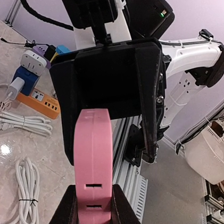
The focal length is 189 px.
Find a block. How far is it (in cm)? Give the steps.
Pixel: (93, 162)
Opposite edges: (74, 167), (112, 167)
Size in the image = 112 − 74 = 38 px
Physical size ≈ 1.6 cm
Depth = focal length × physical size ÷ size in the image = 189 × 1.6 ÷ 38 = 8.0 cm
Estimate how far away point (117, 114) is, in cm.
16.1
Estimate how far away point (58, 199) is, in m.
0.370
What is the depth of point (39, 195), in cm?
35.5
